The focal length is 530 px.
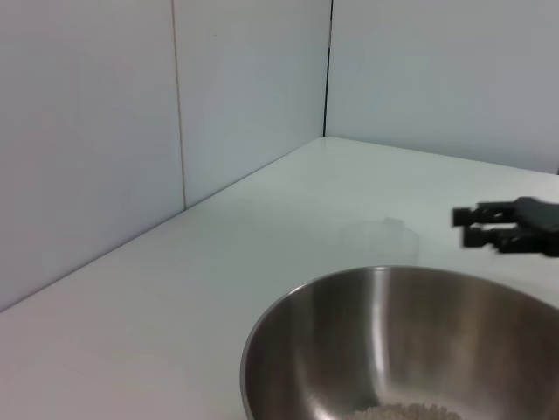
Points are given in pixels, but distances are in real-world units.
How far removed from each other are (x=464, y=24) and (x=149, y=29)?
19.57 inches

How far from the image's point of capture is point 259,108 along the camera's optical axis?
2.558 ft

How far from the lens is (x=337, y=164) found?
85.1cm

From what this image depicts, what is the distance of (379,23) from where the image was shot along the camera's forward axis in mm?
873

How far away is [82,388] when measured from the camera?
0.404m

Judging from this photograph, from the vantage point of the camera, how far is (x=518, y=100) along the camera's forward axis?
816 mm

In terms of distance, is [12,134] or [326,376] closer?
[326,376]

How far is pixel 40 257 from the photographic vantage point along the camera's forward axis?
0.510 metres

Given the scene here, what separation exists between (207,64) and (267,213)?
0.198 metres

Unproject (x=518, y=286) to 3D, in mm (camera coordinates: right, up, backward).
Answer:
(241, -73, -528)

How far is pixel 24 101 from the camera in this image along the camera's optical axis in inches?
17.87

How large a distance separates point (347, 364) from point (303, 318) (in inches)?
2.02

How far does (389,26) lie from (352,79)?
10.5 cm

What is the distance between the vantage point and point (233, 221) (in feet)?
2.166

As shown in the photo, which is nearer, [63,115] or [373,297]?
[373,297]

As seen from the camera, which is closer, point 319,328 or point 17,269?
point 319,328

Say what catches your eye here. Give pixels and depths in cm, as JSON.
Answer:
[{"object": "bowl", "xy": [410, 342], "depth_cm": 39.9}, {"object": "cup", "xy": [382, 239], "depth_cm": 62.0}]

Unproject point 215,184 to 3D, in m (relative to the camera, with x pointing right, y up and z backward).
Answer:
(-0.080, 0.039, -0.729)
